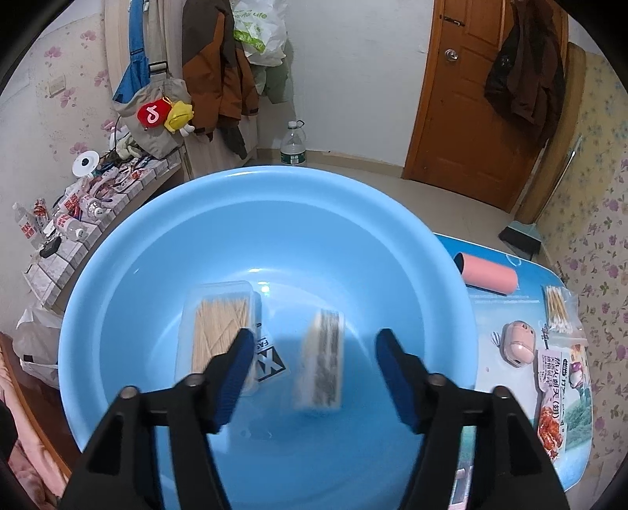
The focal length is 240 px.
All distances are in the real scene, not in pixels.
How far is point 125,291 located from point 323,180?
0.18 meters

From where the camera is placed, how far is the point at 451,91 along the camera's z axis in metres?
0.89

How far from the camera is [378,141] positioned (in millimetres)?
1293

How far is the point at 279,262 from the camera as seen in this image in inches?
8.72

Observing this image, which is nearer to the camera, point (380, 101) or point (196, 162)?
point (196, 162)

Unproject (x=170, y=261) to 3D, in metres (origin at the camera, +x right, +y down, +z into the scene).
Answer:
(-0.126, -0.007, 0.183)

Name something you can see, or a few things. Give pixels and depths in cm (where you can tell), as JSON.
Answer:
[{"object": "tissue pack", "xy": [322, 359]}, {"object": "clear toothpick box", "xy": [218, 326]}, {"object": "blue basin", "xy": [157, 243], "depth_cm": 17.0}]

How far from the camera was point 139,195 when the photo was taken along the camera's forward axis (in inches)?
25.30

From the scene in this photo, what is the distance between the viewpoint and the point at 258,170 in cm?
19.0

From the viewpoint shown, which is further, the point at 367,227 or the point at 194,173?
the point at 194,173

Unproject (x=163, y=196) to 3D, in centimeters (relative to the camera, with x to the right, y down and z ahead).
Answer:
(-12.8, -6.2, 16.7)

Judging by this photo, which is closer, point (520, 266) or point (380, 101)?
point (520, 266)

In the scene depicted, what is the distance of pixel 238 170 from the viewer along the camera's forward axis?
0.19m

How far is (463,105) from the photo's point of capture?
92.3cm

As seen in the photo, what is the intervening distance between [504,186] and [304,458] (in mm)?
1817

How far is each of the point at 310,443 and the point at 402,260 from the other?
14.5 cm

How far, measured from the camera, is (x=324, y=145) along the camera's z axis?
139.9cm

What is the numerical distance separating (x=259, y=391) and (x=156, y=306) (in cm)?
11.4
